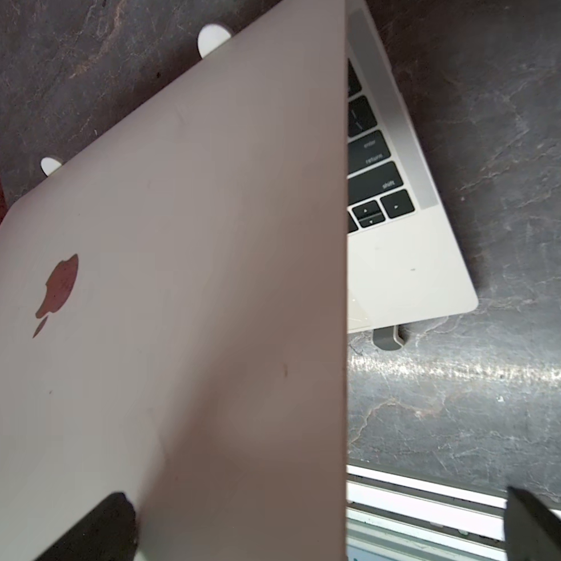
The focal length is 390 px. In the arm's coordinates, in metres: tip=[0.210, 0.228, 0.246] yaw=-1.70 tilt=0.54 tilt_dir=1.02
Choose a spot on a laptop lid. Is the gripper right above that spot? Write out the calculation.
Laptop lid: at (139, 365)
Going straight down, the gripper lands at: (315, 517)
Offset right in the image ≈ -0.067 m
Offset up in the image ≈ 0.022 m
Image right, in the arm's axes = (cos(yaw), sin(yaw)) = (cos(-1.70), sin(-1.70)) = (-0.129, -0.992)
Image up, in the arm's axes = (-sin(yaw), cos(yaw)) = (0.992, -0.129)
Move = offset right × image right + offset up × image up = -0.067 × (-0.129, -0.992) + 0.022 × (0.992, -0.129) = (0.030, 0.064) m
Goal = tip + move = (0.210, 0.228) + (0.030, 0.064) = (0.240, 0.292) m
Length of the move = √(0.030² + 0.064²) = 0.071 m
Lined up (within 0.02 m)? 0.071 ≥ 0.02, so no
